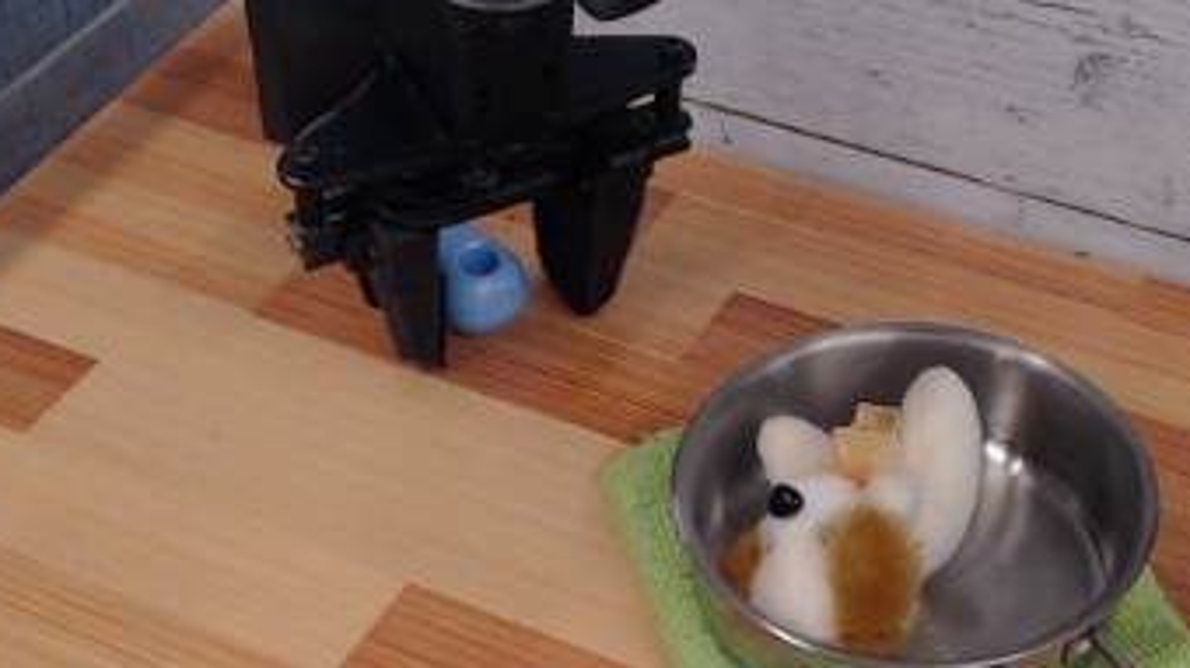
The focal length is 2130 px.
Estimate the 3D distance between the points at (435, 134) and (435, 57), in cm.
1.9
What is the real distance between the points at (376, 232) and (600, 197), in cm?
5.6
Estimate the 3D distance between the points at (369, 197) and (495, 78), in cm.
4.1
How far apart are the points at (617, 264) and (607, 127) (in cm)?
3.9
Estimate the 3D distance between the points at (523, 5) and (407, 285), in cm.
8.0
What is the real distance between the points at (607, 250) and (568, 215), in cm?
1.4
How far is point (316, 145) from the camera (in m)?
0.47
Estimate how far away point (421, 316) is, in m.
0.50
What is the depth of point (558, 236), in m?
0.53
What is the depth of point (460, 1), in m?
0.43
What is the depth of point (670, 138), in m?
0.51
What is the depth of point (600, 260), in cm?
51.7
